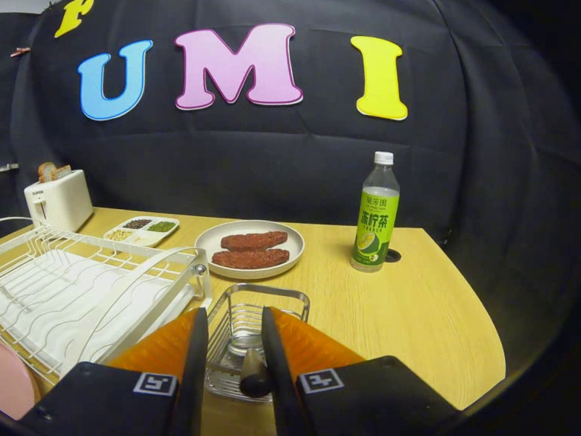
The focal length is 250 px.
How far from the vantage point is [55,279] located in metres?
0.259

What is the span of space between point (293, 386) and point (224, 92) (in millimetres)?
685

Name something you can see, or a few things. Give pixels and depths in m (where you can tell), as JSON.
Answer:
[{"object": "small wire basket", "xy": [290, 297]}, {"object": "white toaster", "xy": [58, 198], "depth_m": 0.383}, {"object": "white dish rack", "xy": [77, 291], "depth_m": 0.249}, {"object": "green drink bottle", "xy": [374, 219], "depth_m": 0.369}]

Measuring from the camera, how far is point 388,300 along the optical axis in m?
0.325

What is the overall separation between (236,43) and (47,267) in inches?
30.20

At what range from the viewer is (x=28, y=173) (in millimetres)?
554

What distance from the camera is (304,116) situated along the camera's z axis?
59.7cm

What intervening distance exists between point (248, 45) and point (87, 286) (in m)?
0.734

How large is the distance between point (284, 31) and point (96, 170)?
0.769m

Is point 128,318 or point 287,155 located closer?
point 128,318

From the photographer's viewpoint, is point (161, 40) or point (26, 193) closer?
point (26, 193)

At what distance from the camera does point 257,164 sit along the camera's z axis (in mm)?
637

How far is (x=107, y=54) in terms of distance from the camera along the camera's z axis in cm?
46.6

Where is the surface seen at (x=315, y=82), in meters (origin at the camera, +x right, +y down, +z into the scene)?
(0.087, -0.402, 0.564)

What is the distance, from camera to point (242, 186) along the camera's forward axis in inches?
25.83

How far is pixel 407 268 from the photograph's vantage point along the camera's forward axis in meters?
0.406

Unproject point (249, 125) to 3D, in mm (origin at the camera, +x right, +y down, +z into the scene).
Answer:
(-99, -274, 599)

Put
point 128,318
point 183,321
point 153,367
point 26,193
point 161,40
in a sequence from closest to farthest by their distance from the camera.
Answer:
point 153,367 < point 183,321 < point 128,318 < point 26,193 < point 161,40
